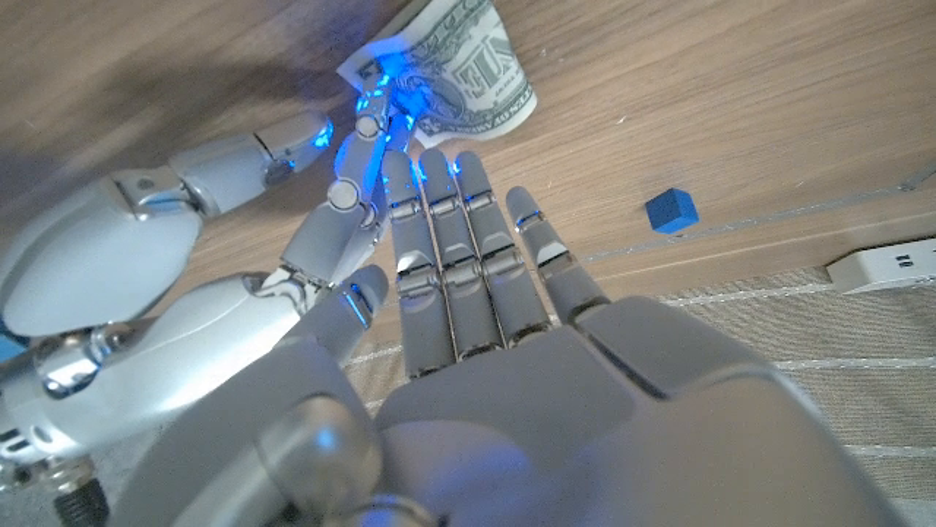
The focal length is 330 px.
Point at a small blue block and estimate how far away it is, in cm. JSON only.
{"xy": [672, 210], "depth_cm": 27.0}
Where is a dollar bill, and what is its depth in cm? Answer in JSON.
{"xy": [467, 73], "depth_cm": 15.0}
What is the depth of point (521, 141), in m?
0.206
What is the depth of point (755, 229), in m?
0.357
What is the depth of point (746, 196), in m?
0.292
